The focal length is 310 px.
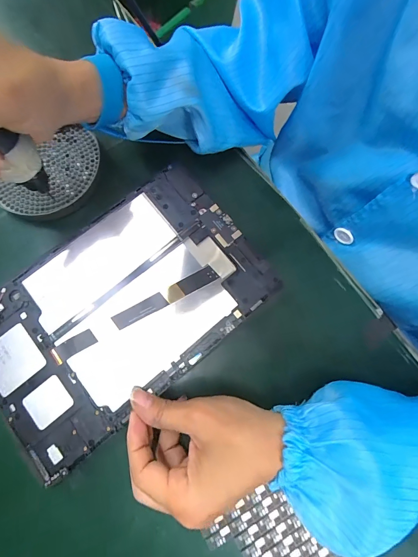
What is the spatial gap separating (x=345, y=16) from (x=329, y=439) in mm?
294

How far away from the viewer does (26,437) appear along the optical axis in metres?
0.234

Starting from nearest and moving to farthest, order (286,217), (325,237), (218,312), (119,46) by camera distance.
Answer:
(119,46) → (218,312) → (286,217) → (325,237)

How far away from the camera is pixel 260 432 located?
0.710 ft

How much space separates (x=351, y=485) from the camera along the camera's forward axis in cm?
19.8

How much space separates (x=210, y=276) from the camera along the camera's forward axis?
26.3cm

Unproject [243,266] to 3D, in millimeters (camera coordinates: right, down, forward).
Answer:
(29, -12, 268)

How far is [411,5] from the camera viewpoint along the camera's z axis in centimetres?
18.2

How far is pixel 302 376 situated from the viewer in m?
0.281

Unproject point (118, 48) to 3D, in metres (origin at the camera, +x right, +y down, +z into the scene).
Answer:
(-0.059, -0.152, 0.182)

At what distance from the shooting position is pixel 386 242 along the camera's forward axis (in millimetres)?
286

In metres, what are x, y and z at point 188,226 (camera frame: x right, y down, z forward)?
(-0.018, -0.046, 0.263)

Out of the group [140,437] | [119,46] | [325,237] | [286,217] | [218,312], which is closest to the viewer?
[119,46]

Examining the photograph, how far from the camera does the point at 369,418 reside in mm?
218

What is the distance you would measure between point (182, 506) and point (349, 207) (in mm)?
265

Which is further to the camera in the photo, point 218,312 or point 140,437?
point 218,312

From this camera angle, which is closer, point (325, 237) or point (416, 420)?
point (416, 420)

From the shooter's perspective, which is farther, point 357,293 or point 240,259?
point 357,293

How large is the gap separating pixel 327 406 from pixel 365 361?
93 mm

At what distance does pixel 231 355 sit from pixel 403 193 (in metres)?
0.186

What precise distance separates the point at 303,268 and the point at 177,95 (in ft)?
0.619

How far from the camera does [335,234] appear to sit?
32.4 centimetres

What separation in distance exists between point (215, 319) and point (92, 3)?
38.7cm
